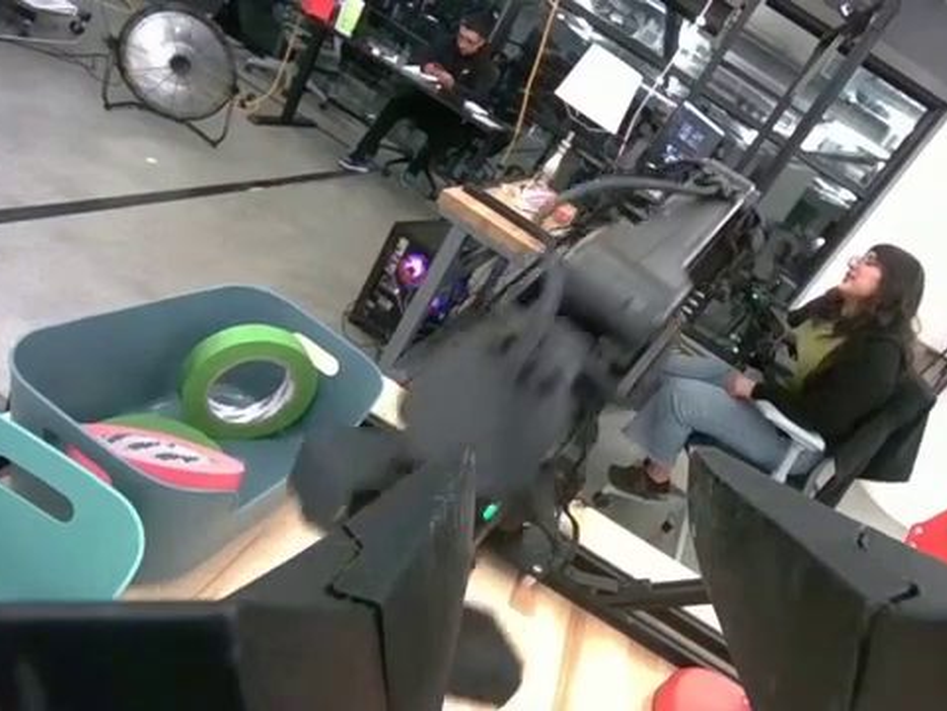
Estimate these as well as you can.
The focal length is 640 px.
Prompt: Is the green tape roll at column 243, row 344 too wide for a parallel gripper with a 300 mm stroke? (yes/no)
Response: No.

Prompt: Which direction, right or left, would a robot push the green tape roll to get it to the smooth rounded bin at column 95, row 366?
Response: Left.

